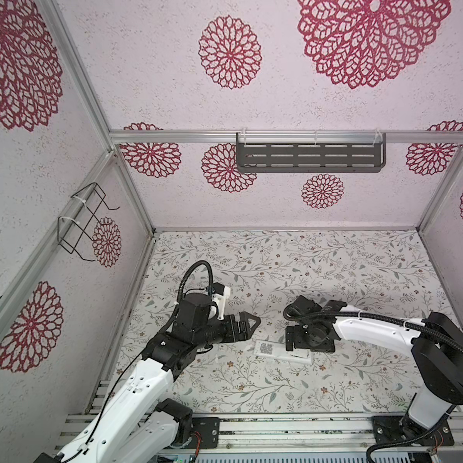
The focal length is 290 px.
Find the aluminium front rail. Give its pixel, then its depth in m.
(206, 433), 0.745 m
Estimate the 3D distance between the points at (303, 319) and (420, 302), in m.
0.534
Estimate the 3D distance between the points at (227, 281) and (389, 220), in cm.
74.9
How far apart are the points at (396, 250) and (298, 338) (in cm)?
62.8
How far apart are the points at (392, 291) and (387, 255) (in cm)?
17.6
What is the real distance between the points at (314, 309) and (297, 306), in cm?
4.4
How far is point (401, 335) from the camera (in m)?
0.502
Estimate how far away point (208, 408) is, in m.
0.796
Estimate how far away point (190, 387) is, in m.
0.829
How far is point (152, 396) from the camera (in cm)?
50.3
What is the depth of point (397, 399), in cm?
81.0
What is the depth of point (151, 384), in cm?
49.5
